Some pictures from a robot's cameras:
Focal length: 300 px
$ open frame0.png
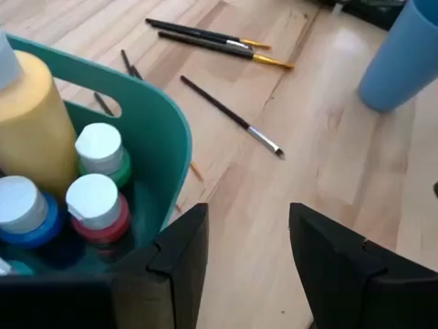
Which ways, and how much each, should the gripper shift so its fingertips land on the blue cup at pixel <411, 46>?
18.5 centimetres right / 7.0 centimetres up / 23.3 centimetres forward.

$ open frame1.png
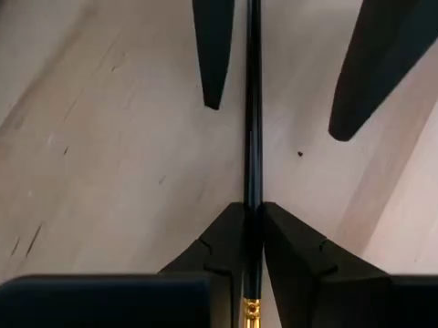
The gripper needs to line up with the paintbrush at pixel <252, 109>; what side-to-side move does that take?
0.1 centimetres left.

